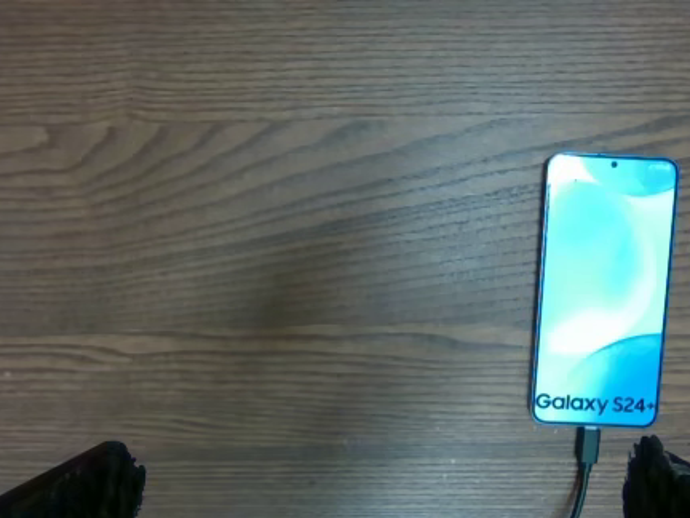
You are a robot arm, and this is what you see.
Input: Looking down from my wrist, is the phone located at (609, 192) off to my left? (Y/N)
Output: N.
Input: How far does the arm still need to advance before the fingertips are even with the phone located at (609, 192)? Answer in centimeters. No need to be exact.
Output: Close to 22 centimeters.
